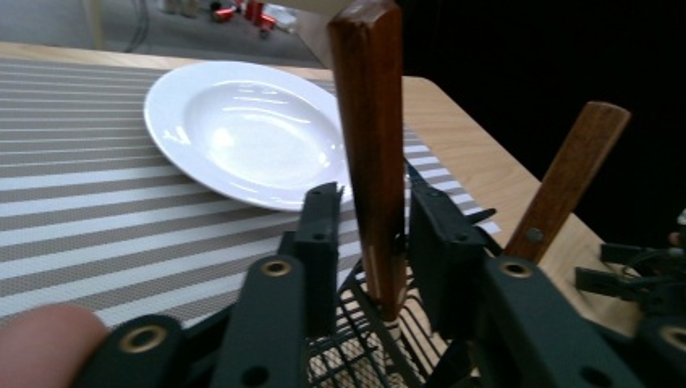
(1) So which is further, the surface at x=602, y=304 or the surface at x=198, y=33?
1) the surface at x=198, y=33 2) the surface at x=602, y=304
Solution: 1
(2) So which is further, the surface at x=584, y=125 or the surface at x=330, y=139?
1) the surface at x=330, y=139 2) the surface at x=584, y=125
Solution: 1
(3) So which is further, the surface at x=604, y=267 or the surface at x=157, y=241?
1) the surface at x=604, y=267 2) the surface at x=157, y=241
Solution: 1
